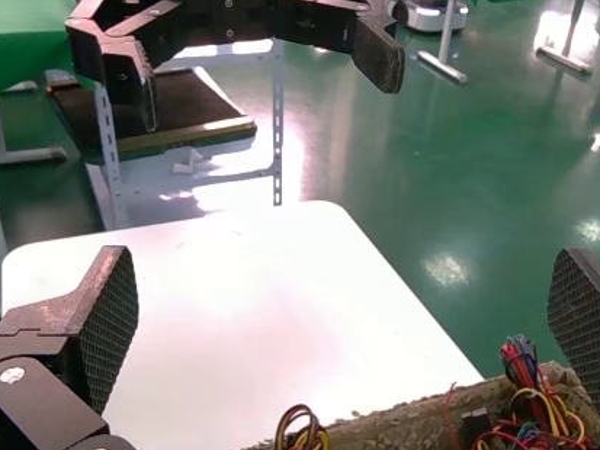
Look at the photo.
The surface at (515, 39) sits 410.3 cm from the camera.
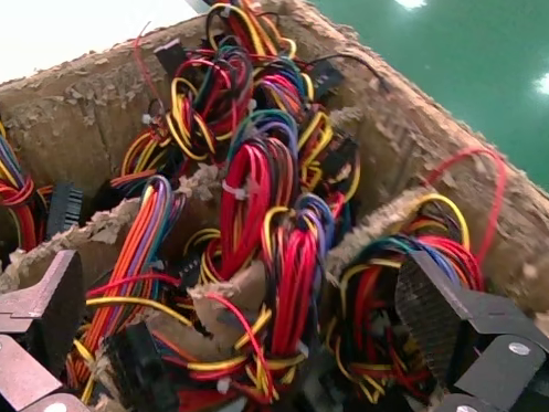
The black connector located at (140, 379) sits 20.0 cm from the camera.
